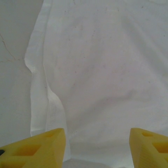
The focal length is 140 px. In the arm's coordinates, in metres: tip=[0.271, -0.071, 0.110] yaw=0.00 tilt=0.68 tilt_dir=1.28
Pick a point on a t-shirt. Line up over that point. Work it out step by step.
T-shirt: at (123, 70)
Where the gripper would land: (82, 123)
Gap right in the picture ≈ 0.061 m
Gap up in the picture ≈ 0.076 m
Picture right, in the arm's axes = (cos(yaw), sin(yaw)) = (cos(0.00), sin(0.00)) = (1.000, 0.000)
Picture up, in the arm's axes = (-sin(yaw), cos(yaw)) = (0.000, 1.000)
Move = gap right × picture right + gap up × picture up = 0.061 × (1.000, 0.000) + 0.076 × (0.000, 1.000) = (0.061, 0.076) m
New position = tip + move = (0.271, -0.071) + (0.061, 0.076) = (0.332, 0.005) m
Length of the move = √(0.061² + 0.076²) = 0.097 m
Lined up before moving (within 0.02 m)? 0.097 ≥ 0.02, so no
